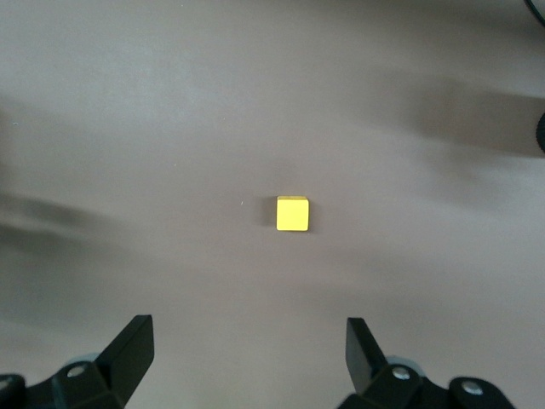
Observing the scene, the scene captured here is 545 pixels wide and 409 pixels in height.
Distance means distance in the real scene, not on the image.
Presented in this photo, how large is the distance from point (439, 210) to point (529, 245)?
0.563 feet

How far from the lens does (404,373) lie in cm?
10.4

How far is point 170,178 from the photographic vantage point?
0.567 meters

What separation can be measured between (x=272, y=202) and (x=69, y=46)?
16.74 inches

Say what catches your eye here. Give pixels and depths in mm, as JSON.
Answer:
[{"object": "block", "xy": [294, 213], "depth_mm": 519}]

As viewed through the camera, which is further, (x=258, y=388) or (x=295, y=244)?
(x=258, y=388)

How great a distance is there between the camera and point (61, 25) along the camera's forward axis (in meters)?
0.536

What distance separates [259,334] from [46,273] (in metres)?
0.404

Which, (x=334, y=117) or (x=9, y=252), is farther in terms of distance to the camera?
(x=9, y=252)

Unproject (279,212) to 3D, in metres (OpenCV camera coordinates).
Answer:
(0.008, 0.011, 0.519)

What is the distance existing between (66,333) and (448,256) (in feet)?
2.331

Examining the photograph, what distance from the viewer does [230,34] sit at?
1.749ft

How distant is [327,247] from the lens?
1.896 ft

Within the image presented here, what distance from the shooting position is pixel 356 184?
56.2 cm

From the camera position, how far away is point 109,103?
55.1 cm

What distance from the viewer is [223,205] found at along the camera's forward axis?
22.50 inches

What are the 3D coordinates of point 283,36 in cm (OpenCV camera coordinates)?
(1.5, -27.5, 53.2)
